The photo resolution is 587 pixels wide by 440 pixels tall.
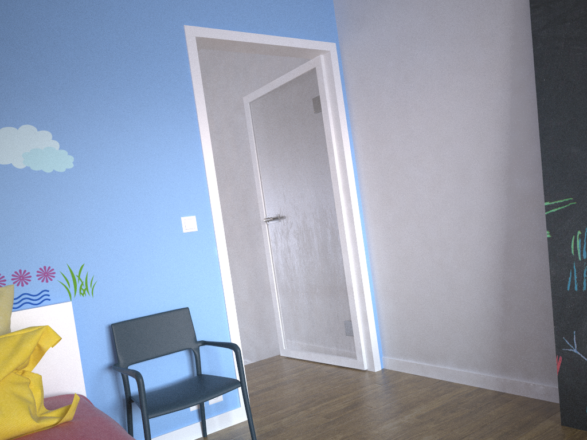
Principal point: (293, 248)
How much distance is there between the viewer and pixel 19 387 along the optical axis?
159 centimetres

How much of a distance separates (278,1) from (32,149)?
1.67 metres

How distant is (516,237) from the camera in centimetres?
244

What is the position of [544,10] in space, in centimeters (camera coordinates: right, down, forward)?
(106, -100, 213)

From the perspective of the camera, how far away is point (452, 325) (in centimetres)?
283

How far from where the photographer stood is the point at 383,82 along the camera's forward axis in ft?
9.86

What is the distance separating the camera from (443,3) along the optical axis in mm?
2599

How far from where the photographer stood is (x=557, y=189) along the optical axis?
2.12 m

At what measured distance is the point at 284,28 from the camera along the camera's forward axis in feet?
9.97

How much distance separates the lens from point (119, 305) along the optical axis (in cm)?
241

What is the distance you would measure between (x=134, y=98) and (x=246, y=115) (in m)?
1.56

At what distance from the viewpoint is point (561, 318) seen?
6.97 ft

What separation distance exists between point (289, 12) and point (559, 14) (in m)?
1.56

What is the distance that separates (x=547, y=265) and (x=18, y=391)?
86.3 inches

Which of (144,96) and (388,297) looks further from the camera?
(388,297)

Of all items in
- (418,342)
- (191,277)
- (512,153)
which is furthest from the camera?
(418,342)

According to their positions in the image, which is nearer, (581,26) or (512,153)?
(581,26)

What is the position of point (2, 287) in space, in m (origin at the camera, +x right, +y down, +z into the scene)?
(-1.16, 0.16, 2.03)

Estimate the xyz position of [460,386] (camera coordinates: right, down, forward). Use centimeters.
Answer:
(92, 76, 278)

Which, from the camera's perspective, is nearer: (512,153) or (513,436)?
(513,436)

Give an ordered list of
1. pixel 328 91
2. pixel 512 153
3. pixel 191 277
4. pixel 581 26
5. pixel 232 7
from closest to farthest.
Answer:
pixel 581 26 < pixel 512 153 < pixel 191 277 < pixel 232 7 < pixel 328 91

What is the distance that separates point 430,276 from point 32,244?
80.8 inches

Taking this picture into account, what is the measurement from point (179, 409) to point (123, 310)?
1.95ft
